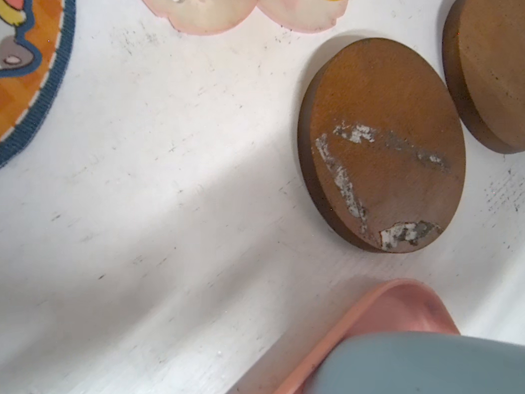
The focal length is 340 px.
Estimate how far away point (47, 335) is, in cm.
12.6
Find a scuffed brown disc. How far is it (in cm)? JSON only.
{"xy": [379, 124], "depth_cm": 17.7}
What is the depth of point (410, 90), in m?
0.187
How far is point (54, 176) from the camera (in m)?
0.130
